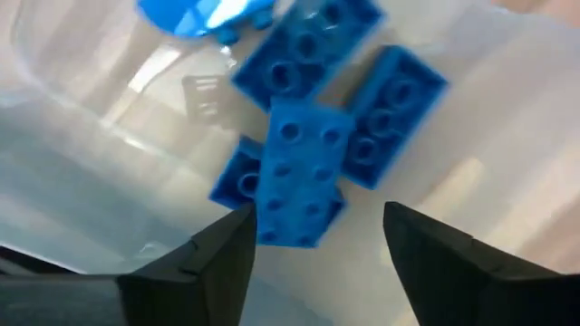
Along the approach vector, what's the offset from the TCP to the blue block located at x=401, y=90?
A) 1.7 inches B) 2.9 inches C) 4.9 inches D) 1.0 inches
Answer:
A
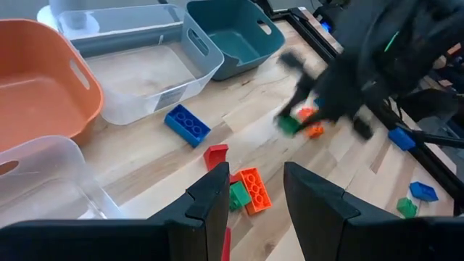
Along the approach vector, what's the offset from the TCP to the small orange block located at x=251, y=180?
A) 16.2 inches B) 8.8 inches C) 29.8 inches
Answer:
B
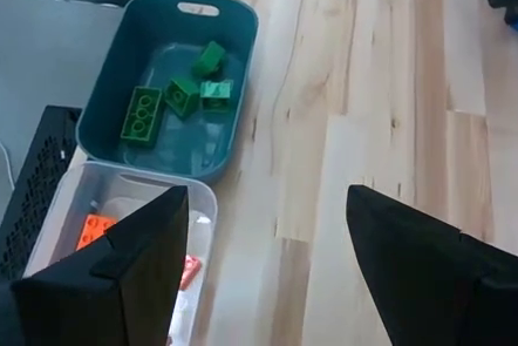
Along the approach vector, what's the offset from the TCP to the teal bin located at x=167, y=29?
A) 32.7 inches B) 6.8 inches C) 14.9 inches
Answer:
C
